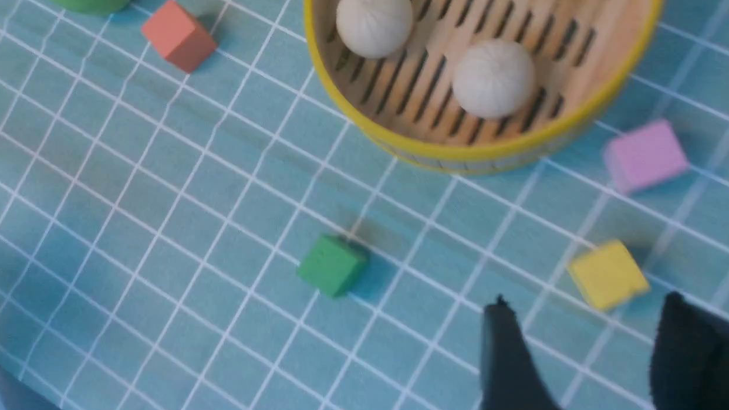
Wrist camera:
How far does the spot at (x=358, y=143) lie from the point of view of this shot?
41.7 cm.
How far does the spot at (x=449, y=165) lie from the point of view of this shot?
35.3 cm.
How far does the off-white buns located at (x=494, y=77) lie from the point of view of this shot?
32.4 cm.
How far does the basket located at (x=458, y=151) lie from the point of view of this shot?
32.7 cm.
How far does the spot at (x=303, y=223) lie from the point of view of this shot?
42.6 cm.
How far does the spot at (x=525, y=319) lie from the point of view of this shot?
37.1 cm.
